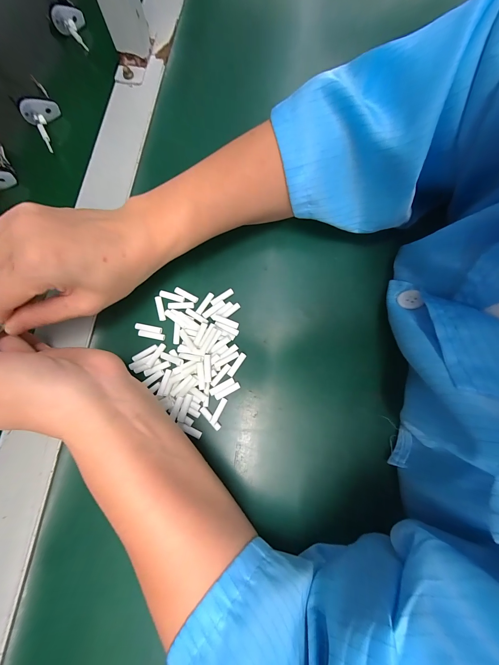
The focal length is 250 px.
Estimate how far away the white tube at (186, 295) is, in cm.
22.8
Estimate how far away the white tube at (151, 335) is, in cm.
22.0
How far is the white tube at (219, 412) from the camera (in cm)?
20.8
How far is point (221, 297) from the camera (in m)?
0.225
